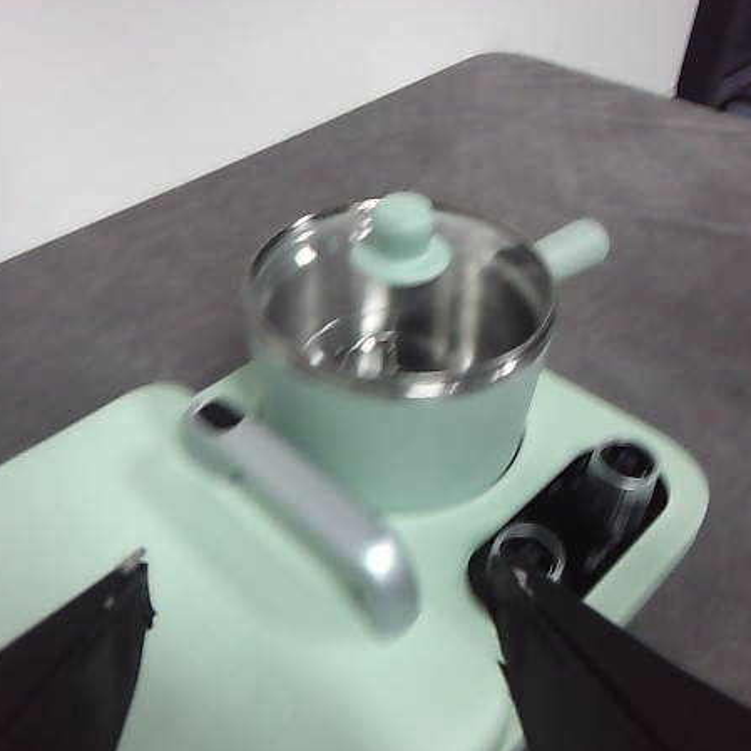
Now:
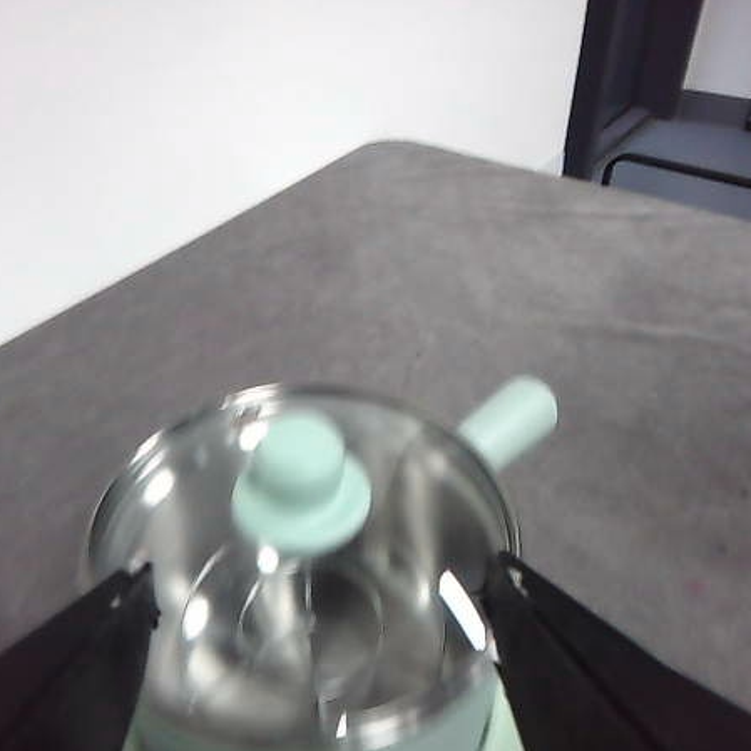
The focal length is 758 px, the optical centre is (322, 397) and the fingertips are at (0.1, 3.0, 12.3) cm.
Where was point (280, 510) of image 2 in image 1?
[382, 257]
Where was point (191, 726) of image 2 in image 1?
[310, 372]
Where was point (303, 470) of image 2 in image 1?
[404, 224]
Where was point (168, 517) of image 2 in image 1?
[306, 282]
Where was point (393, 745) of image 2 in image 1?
[440, 397]
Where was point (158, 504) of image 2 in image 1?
[301, 267]
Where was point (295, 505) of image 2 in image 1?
[395, 254]
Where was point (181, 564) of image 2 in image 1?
[310, 311]
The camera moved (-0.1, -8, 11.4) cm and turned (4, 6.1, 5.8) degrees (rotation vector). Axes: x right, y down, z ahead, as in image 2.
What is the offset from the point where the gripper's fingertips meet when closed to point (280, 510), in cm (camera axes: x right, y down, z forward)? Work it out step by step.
Match in image 1: (382, 257)
Lens distortion: small
Corrected for the turn = (382, 257) rotated by (-4, -6.1, -5.8) degrees = (289, 310)
Parallax in y = 310 − 510 = -200 px
Pixels from centre = 310 − 397 = -87 px
Depth = (focal length × move down − pixels from centre × move ahead) ÷ parallax = (758 × (-8) − (-87) × 11.4) ÷ (-200) = (-6064 − (-991.8)) ÷ (-200) = -5072.2 ÷ (-200) = 25.4 cm
Right of the camera = (x − centre x) × depth ÷ focal length = (280 − 322) × 25.4 ÷ 758 = -1.4 cm
Down from the camera = (y − centre y) × depth ÷ focal length = (510 − 397) × 25.4 ÷ 758 = 3.8 cm
From the fingertips = (right, down, depth) − fingertips = (-1.4, 3.8, 25.4) − (0.1, 3.0, 12.3) = (-1.5, 0.8, 13.1) cm
Is that point where the fingertips would close? no
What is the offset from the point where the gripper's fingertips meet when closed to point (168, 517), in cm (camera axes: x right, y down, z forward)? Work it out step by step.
Match in image 1: (306, 282)
Lens distortion: small
Corrected for the turn = (306, 282) rotated by (-4, -6.1, -5.8) degrees = (216, 341)
Parallax in y = 341 − 517 = -176 px
Pixels from centre = 341 − 397 = -56 px
Depth = (focal length × move down − pixels from centre × move ahead) ÷ parallax = (758 × (-8) − (-56) × 11.4) ÷ (-176) = (-6064 − (-638.4)) ÷ (-176) = -5425.6 ÷ (-176) = 30.8 cm
Right of the camera = (x − centre x) × depth ÷ focal length = (168 − 322) × 30.8 ÷ 758 = -6.3 cm
Down from the camera = (y − centre y) × depth ÷ focal length = (517 − 397) × 30.8 ÷ 758 = 4.9 cm
From the fingertips = (right, down, depth) − fingertips = (-6.3, 4.9, 30.8) − (0.1, 3.0, 12.3) = (-6.4, 1.9, 18.5) cm
Is that point where the fingertips would close? no
